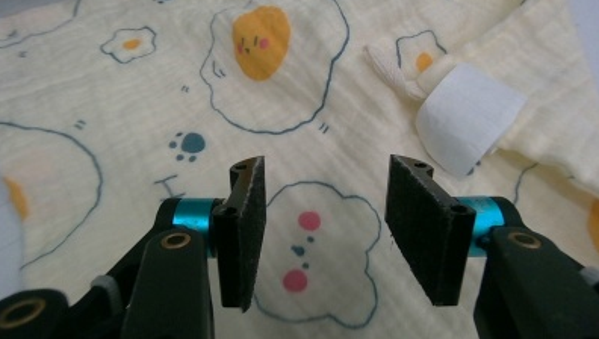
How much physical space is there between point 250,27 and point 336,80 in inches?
2.24

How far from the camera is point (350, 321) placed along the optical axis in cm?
11.1

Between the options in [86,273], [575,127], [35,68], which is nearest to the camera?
[86,273]

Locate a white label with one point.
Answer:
(468, 114)

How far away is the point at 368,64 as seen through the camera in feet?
0.556

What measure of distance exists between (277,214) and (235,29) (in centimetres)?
11.0

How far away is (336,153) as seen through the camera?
0.143 meters

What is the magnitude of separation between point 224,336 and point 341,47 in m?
0.145

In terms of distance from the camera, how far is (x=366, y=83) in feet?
0.535

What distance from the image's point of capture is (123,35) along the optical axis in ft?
0.604

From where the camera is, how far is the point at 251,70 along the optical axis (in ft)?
0.552

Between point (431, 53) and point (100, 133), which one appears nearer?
point (100, 133)

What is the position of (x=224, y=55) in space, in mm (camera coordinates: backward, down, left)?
(-175, -61, 40)

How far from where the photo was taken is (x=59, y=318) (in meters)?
0.049

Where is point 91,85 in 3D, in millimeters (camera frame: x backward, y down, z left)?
(-166, -43, 107)

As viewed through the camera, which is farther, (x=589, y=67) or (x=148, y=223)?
(x=589, y=67)

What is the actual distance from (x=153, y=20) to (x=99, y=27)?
0.103 feet

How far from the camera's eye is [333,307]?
11.3 centimetres
